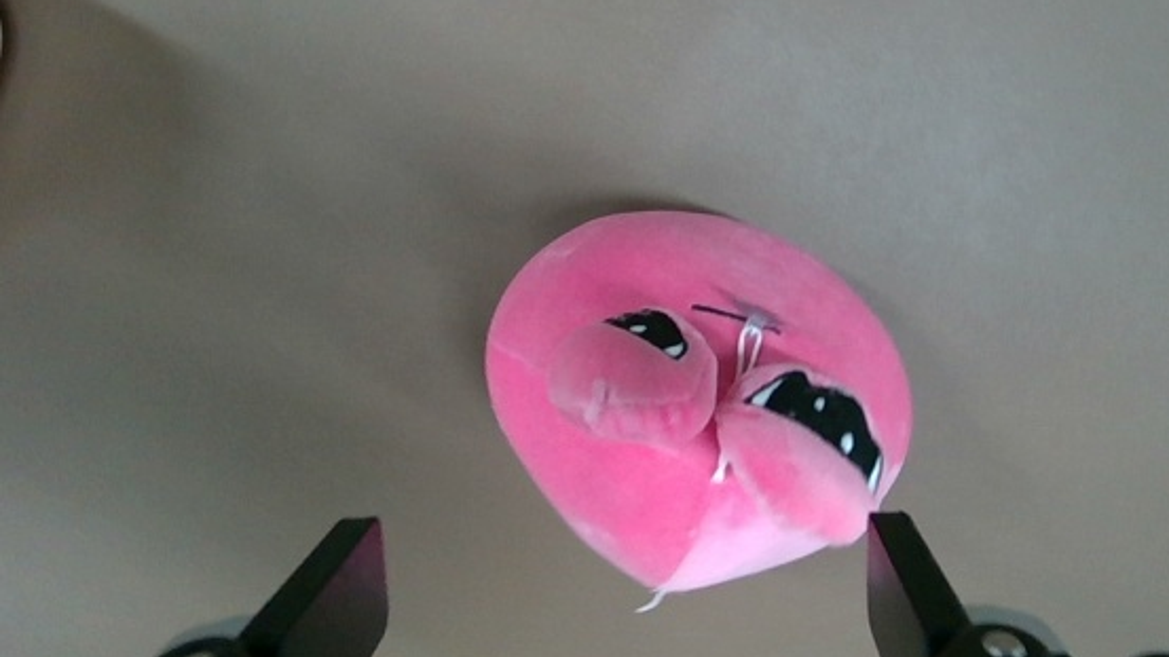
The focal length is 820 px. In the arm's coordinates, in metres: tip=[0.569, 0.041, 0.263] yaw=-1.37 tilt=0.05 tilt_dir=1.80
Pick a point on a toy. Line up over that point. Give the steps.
Toy: pixel (698, 396)
Going straight down, the gripper lands at: (653, 417)
Offset right in the picture ≈ 0.012 m
Offset up in the picture ≈ 0.002 m
Picture right, in the arm's axes = (cos(yaw), sin(yaw)) = (cos(-1.37), sin(-1.37)) = (0.199, -0.980)
Picture up, in the arm's axes = (-sin(yaw), cos(yaw)) = (0.980, 0.199)
Move = offset right × picture right + offset up × picture up = 0.012 × (0.199, -0.980) + 0.002 × (0.980, 0.199) = (0.004, -0.011) m
Goal = tip + move = (0.569, 0.041) + (0.004, -0.011) = (0.573, 0.030) m
Length of the move = √(0.004² + (-0.011)²) = 0.012 m
Already lined up (within 0.02 m)? 0.012 < 0.02, so yes
